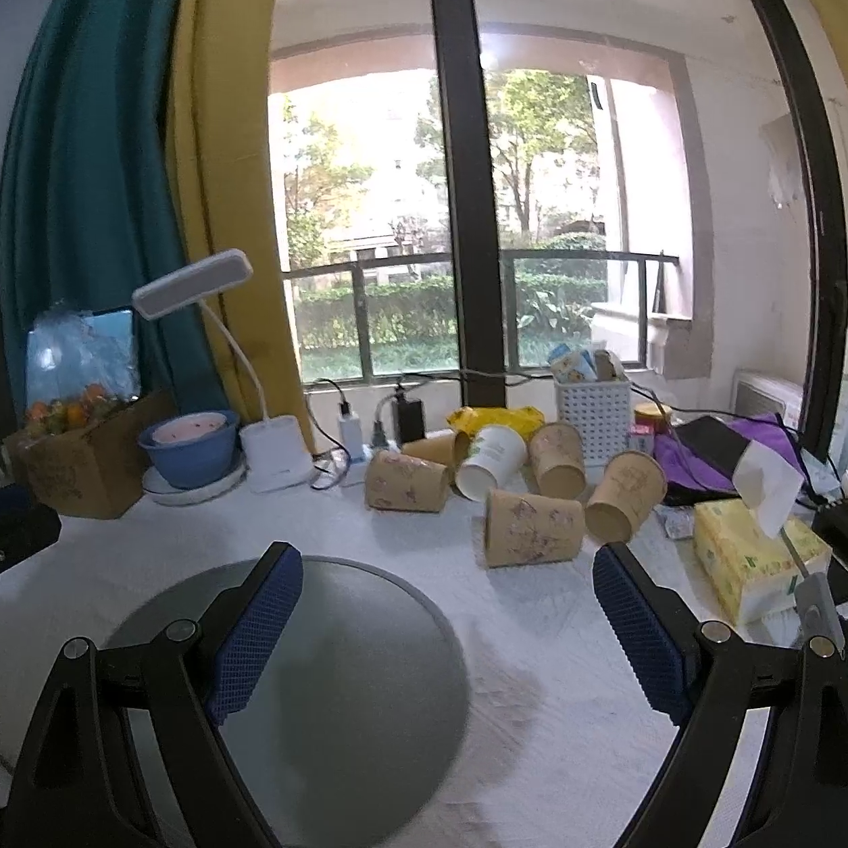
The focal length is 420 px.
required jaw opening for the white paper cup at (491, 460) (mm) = 59
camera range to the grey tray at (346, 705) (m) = 0.228
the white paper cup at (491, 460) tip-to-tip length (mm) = 101
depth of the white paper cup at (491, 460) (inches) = 18.6
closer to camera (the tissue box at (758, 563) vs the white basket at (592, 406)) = tissue box
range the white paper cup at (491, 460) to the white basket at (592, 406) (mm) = 154
